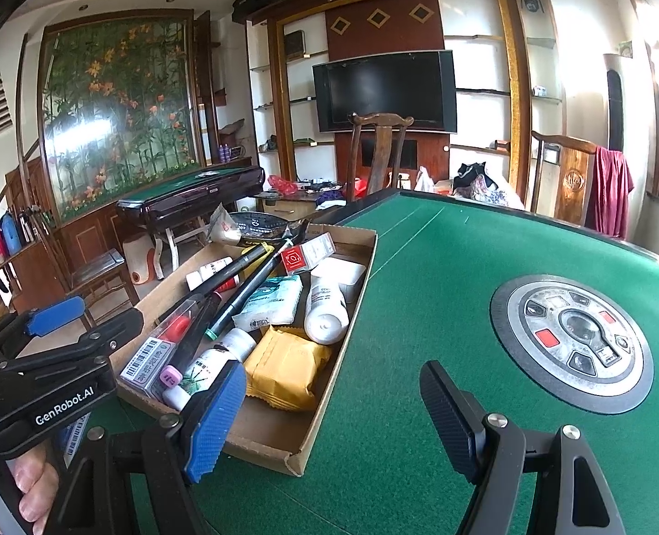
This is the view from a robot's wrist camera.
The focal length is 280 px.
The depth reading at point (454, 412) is 2.8 in.
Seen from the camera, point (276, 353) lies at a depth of 7.3 in.
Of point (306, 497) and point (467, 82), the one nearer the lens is point (306, 497).
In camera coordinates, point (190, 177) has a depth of 75.8 in.
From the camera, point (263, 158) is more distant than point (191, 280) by 105.9 in.
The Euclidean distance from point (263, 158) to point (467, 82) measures 87.8 in.
